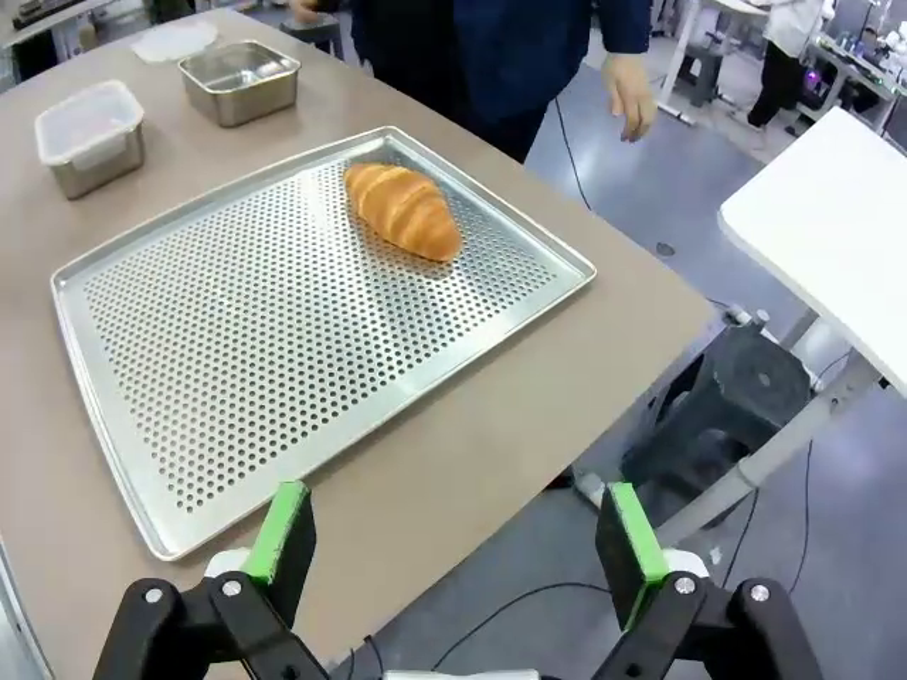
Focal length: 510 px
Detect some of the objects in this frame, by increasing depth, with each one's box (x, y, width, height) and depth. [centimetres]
1. perforated metal tray: [51, 128, 544, 432]; 36.0 cm
2. croissant: [344, 163, 118, 99]; 41.6 cm
3. rectangular metal container: [51, 123, 94, 77]; 42.9 cm
4. translucent plastic lid: [35, 81, 110, 85]; 52.6 cm
5. white table: [658, 109, 249, 436]; 61.5 cm
6. rectangular metal container: [179, 41, 121, 87]; 62.8 cm
7. dark gray plastic stool: [621, 326, 190, 171]; 99.5 cm
8. dark gray plastic stool: [281, 14, 63, 47]; 162.9 cm
9. dark gray plastic stool: [677, 44, 46, 64]; 288.5 cm

